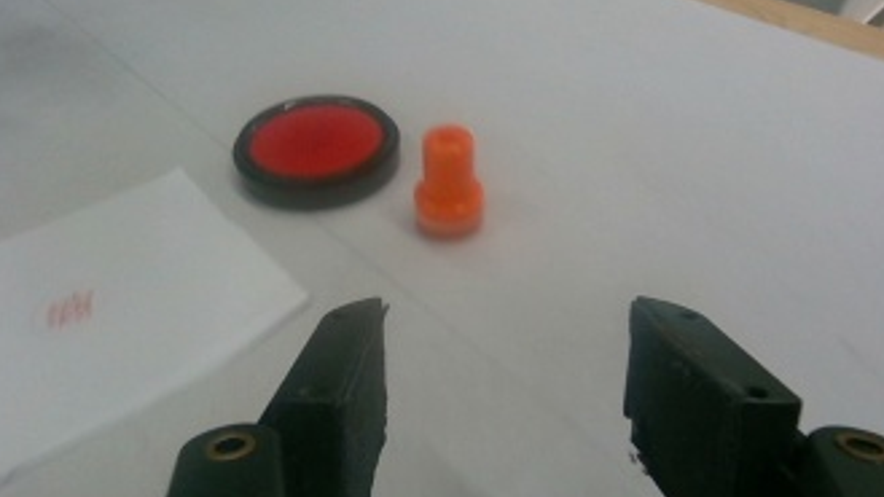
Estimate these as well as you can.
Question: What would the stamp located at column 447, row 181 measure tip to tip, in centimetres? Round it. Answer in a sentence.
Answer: In the real world, the longest dimension of the stamp located at column 447, row 181 is about 4cm.

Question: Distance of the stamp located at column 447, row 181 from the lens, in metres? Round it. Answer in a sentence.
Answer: The distance from the camera to the stamp located at column 447, row 181 is 0.21m.

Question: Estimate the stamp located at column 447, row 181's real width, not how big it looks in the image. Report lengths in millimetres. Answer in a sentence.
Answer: To fit around the stamp located at column 447, row 181, the fingers should spread 22mm.

